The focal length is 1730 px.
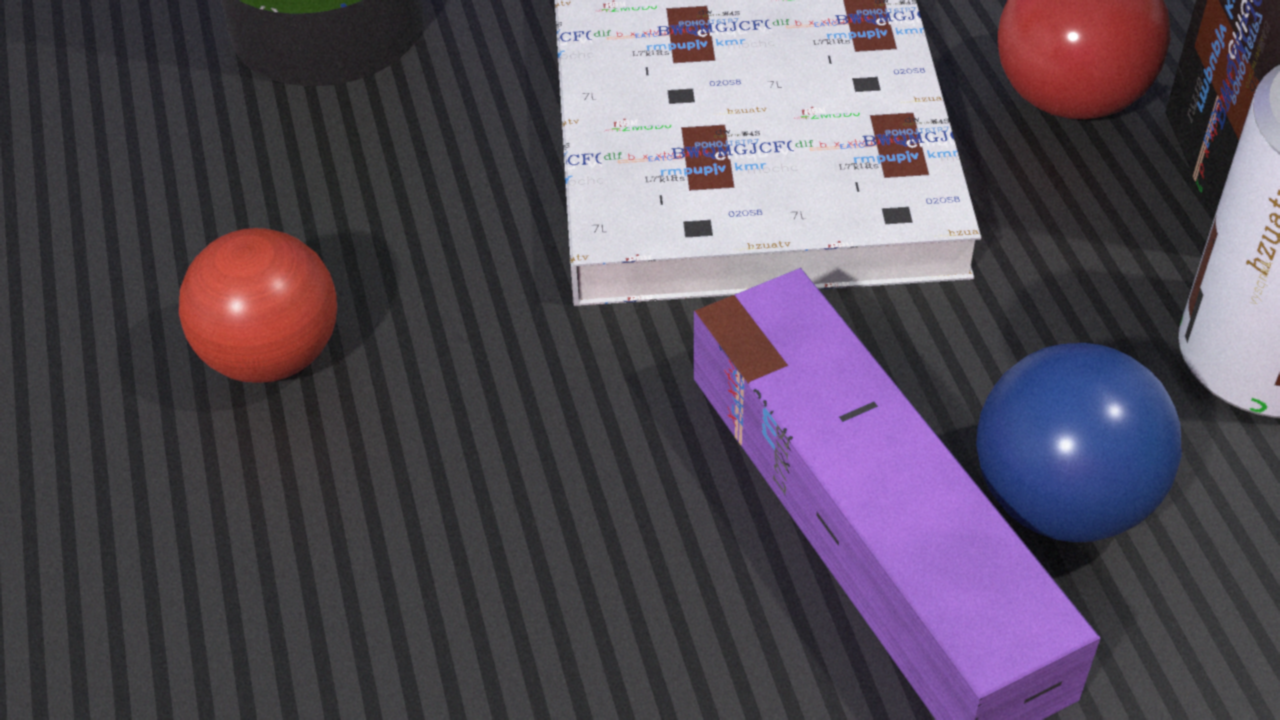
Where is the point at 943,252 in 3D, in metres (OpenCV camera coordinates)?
(0.117, -0.041, 0.668)

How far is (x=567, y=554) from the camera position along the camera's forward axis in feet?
1.96

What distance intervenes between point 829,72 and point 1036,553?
0.23 m

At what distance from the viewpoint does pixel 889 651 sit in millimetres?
568

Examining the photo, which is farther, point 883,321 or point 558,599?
point 883,321

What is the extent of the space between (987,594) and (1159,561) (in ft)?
0.29

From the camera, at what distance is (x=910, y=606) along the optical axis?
537 mm

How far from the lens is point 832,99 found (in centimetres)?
71.3

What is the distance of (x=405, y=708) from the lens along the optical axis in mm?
561

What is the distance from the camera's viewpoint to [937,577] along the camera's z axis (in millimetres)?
542

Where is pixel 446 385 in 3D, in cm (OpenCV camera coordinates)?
(-7.2, 1.0, 64.9)

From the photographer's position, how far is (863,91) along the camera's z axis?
0.72 m

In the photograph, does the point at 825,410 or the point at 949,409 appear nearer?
the point at 825,410

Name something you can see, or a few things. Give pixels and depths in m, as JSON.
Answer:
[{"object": "box", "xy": [890, 508], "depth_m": 0.559}]

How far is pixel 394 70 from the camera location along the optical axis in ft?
2.52

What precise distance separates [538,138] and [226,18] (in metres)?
0.15

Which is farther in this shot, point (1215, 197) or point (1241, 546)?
point (1215, 197)

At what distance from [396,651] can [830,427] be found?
0.16 meters
